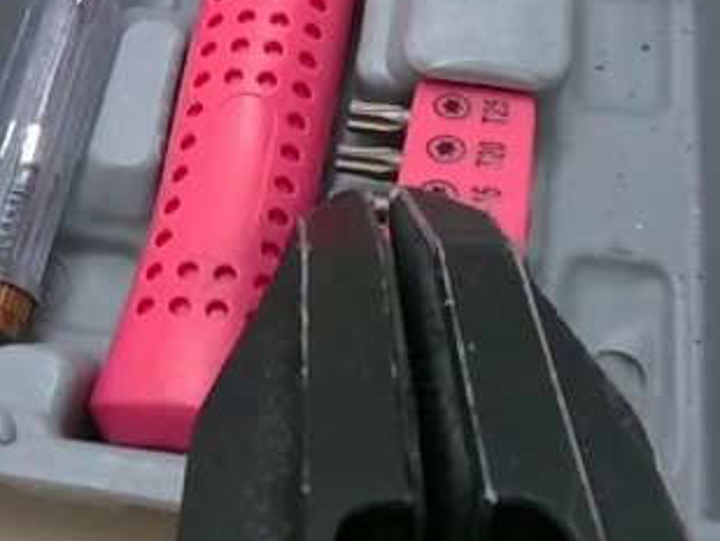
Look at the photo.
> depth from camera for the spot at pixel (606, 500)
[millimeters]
Estimated at 59 millimeters.
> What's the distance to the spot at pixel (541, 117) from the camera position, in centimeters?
Roughly 12.6 centimeters.
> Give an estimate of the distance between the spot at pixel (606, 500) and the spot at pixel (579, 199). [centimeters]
Around 7.2 centimeters.
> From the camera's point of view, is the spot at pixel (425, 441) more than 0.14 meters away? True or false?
false
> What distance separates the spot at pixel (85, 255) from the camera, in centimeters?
12.4 centimeters or so.
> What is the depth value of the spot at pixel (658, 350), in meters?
Close to 0.117 meters.
